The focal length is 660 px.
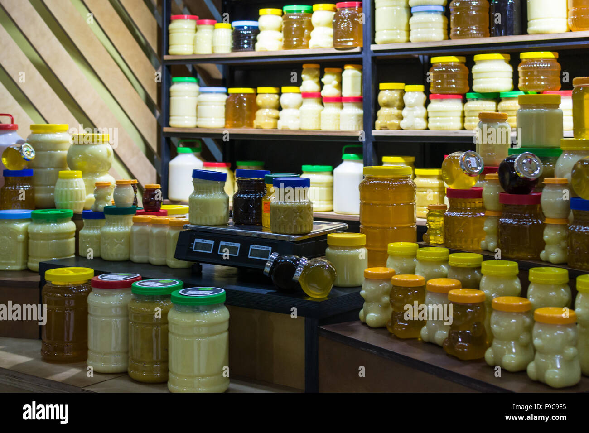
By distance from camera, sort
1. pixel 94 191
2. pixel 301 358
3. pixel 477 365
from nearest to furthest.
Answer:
pixel 477 365
pixel 301 358
pixel 94 191

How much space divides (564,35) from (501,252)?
1.54 metres

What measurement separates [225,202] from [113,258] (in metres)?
0.45

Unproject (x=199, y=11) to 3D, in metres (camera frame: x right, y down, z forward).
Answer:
(-0.59, -1.26, 4.06)

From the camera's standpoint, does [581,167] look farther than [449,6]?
No

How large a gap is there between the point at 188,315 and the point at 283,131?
7.15 feet

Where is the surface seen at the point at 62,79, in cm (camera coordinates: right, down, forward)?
(-121, -71, 344)

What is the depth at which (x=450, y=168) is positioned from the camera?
174 cm

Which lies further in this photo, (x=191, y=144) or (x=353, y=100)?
(x=191, y=144)

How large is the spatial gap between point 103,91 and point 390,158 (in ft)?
5.59

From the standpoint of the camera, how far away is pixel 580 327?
1.23 meters

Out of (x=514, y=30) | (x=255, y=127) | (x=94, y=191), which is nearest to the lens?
(x=94, y=191)

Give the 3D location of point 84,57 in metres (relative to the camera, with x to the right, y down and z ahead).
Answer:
(-1.13, -0.86, 3.56)

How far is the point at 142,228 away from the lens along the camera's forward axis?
6.51ft

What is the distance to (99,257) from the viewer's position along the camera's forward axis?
211 centimetres

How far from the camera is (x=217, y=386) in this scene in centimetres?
144

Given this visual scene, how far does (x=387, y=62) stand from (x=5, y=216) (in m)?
2.17

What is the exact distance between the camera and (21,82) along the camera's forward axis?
10.6 ft

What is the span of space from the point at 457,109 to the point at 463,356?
192cm

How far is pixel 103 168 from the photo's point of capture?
251cm

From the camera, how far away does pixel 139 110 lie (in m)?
3.88

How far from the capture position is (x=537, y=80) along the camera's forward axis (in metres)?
2.82

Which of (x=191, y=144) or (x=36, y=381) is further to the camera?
(x=191, y=144)
